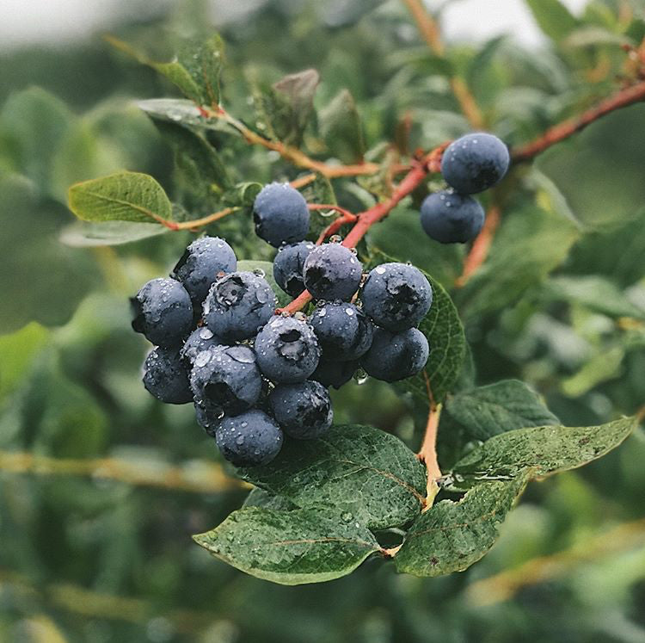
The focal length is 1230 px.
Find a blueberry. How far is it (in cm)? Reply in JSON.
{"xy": [238, 306], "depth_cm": 23.8}
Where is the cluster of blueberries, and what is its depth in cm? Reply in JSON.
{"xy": [270, 346], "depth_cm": 23.4}
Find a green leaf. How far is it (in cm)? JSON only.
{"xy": [347, 475], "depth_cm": 24.7}
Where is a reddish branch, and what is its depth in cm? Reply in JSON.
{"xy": [382, 210], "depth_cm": 28.7}
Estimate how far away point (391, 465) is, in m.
0.25
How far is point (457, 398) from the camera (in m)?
0.29
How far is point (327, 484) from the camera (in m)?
0.24
